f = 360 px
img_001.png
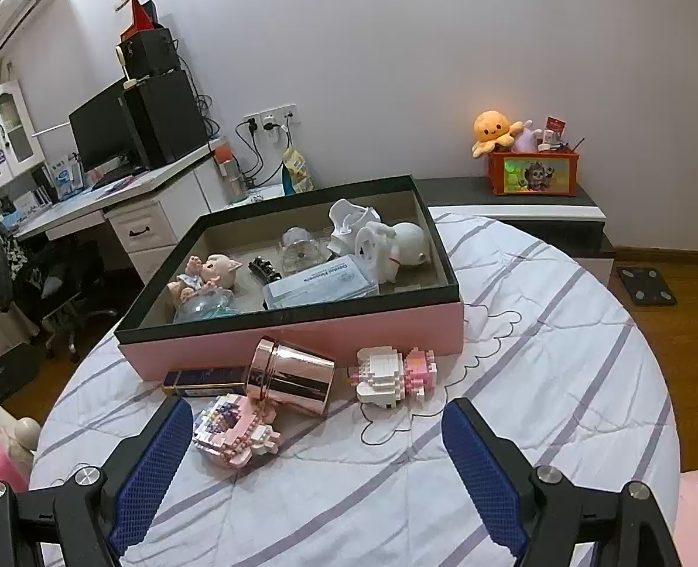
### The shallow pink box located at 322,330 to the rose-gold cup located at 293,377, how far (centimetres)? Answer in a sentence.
The shallow pink box located at 322,330 and the rose-gold cup located at 293,377 are 4.2 centimeters apart.

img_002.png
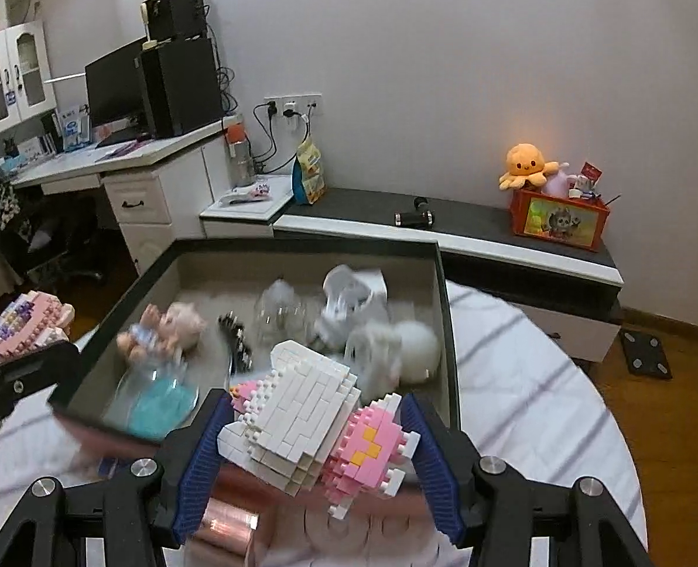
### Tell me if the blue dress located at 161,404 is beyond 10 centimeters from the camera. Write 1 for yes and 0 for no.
1

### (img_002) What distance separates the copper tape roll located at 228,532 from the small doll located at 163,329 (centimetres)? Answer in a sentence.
The estimated distance from the small doll located at 163,329 to the copper tape roll located at 228,532 is 18.8 centimeters.

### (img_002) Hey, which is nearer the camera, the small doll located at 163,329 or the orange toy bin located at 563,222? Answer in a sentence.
Between the small doll located at 163,329 and the orange toy bin located at 563,222, the one closer to the camera is the small doll.

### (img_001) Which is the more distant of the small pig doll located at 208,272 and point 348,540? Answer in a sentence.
Seen from the camera, of the small pig doll located at 208,272 and point 348,540 the further one is the small pig doll located at 208,272.

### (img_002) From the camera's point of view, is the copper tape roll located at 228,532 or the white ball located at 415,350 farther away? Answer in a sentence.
Comparing the copper tape roll located at 228,532 and the white ball located at 415,350, the more distant object is the white ball.

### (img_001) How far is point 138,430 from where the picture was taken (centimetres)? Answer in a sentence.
From the lens, point 138,430 is about 23.9 centimeters away.

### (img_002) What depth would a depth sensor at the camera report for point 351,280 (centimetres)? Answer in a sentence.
The scene depth at point 351,280 is 29.9 centimeters.

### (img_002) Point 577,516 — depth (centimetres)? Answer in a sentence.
The photo places point 577,516 at a depth of 5.4 centimeters.

